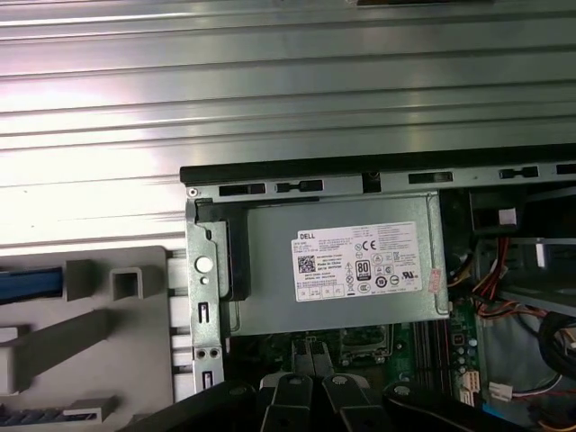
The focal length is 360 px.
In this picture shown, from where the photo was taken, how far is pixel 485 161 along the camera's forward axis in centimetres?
21.2

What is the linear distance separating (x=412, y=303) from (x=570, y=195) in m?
0.149

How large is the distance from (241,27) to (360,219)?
28.6cm

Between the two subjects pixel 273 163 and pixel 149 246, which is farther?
pixel 149 246

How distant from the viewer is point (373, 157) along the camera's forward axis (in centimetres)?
21.0

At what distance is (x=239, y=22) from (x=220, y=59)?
48mm

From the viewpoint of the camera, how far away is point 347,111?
1.261 ft

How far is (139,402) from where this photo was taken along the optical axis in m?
0.356

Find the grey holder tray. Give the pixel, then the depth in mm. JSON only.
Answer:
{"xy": [109, 361], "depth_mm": 358}

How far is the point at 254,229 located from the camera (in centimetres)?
21.5

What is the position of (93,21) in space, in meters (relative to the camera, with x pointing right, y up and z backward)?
(-0.212, 0.217, -0.383)

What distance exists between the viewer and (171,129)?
37.9 cm

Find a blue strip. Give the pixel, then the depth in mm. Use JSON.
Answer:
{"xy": [31, 283], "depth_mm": 289}

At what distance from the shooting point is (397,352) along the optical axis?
35.2 centimetres

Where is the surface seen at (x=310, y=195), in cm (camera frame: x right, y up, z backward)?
(1.3, 1.5, -20.8)

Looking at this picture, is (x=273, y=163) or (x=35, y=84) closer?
(x=273, y=163)

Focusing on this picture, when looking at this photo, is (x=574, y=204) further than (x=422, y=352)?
No

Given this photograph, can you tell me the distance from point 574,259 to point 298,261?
0.326 meters

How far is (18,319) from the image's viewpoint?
1.167 ft
